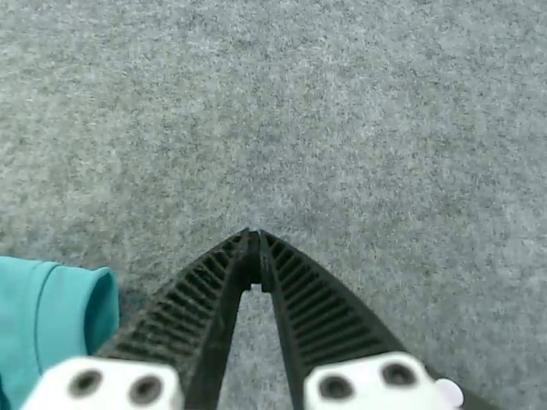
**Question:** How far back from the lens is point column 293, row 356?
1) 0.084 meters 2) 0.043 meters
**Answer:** 1

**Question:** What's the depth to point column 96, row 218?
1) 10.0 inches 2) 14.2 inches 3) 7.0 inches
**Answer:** 3

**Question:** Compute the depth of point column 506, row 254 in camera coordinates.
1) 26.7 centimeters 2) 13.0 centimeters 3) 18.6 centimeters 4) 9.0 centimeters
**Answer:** 3

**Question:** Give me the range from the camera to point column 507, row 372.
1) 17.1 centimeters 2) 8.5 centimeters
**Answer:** 1

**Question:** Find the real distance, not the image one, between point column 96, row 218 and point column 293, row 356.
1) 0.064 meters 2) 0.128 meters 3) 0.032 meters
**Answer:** 2

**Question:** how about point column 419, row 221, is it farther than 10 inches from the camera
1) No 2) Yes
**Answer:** 1

